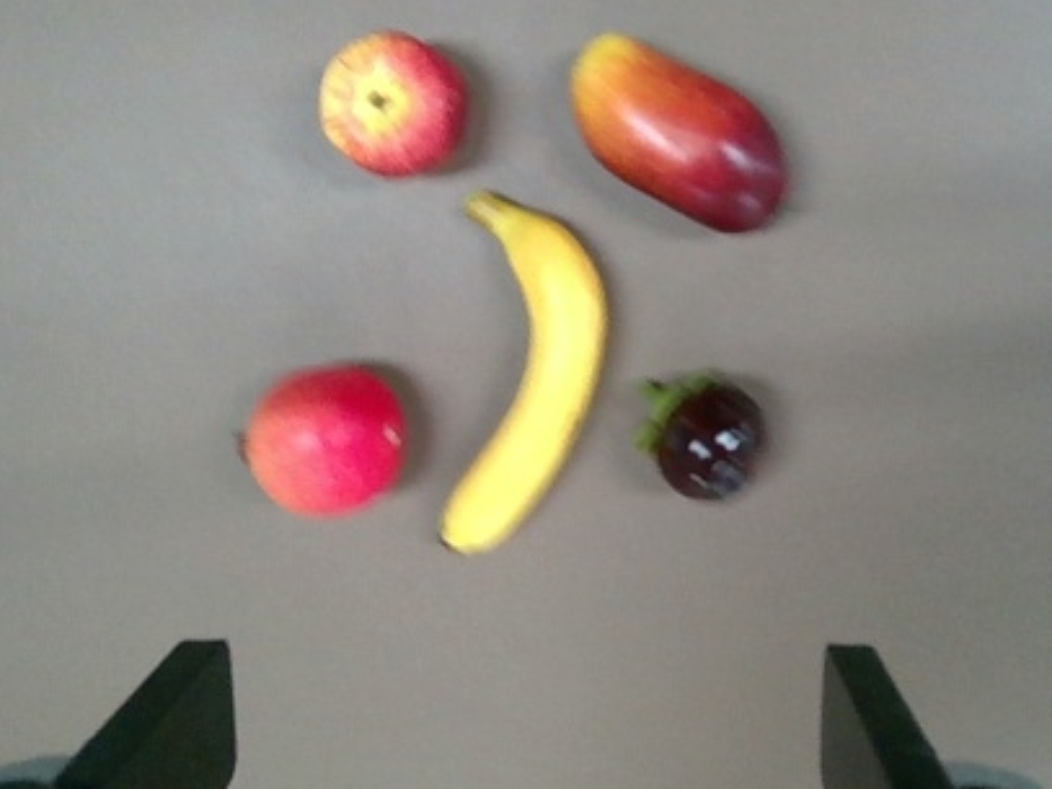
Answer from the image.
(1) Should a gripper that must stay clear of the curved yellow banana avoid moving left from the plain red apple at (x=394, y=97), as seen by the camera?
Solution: No
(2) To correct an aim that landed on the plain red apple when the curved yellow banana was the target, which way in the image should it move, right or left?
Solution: Right
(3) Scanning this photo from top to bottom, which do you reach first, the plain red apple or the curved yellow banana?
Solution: The plain red apple
